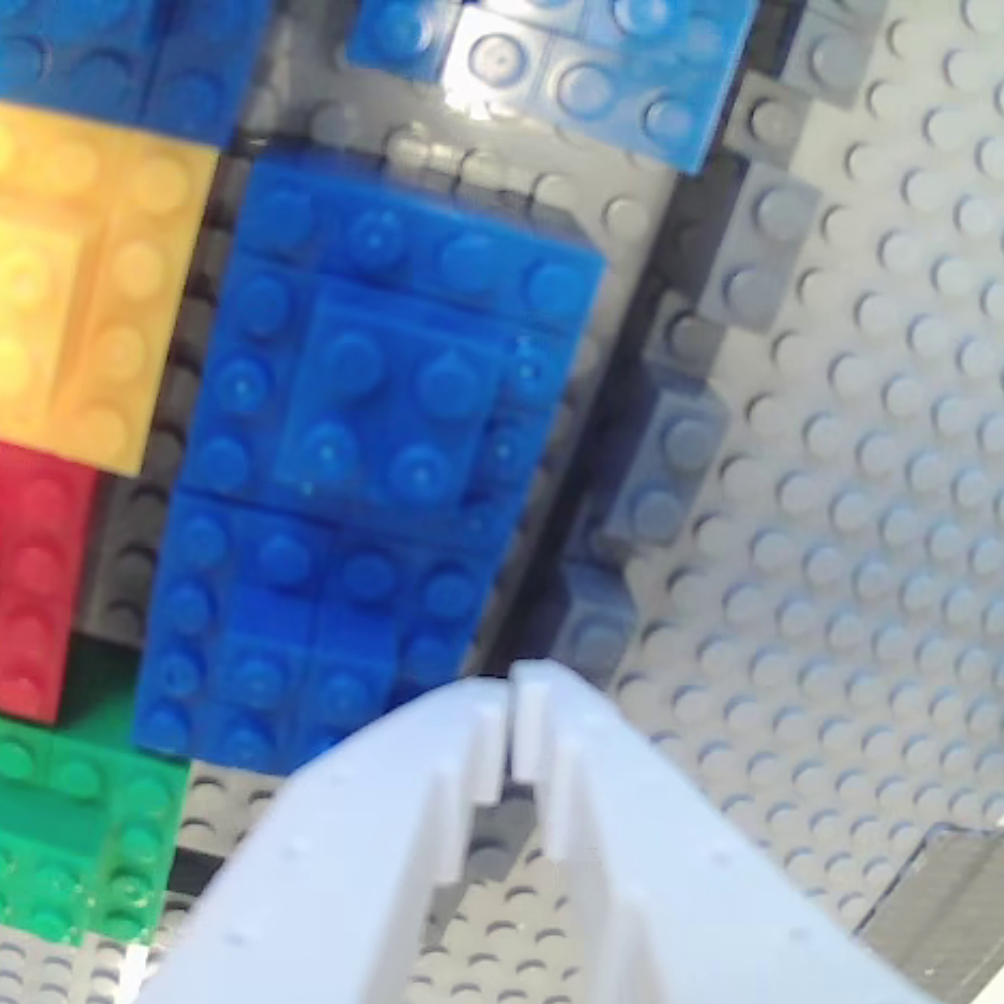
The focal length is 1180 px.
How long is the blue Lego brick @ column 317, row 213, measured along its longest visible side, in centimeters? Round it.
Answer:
3
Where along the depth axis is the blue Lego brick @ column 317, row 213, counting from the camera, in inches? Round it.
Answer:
4
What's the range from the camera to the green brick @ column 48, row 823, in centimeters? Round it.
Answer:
12
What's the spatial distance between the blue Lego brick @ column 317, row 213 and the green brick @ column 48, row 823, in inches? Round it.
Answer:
3
